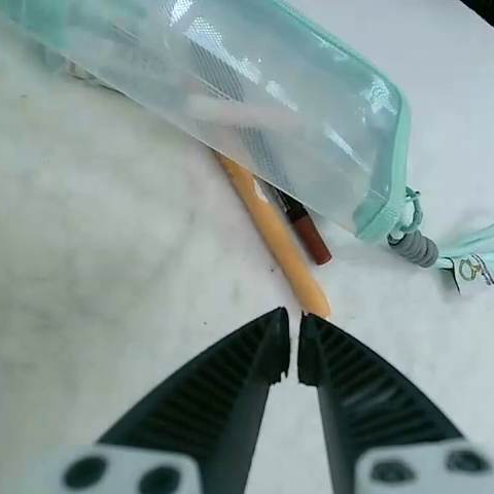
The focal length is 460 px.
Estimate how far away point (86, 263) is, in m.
0.20
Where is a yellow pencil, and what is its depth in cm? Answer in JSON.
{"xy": [276, 242], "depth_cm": 23.0}
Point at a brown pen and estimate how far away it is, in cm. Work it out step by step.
Location: (308, 235)
Opposite edges: (286, 195), (324, 263)
Apparent span = √((324 - 286)² + (263 - 195)²) = 78 px
Physical span ≈ 4.1 cm
Depth = focal length · physical span / apparent span = 460 · 4.1 / 78 = 24.2 cm
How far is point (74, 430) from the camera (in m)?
0.17
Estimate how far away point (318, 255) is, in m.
0.24
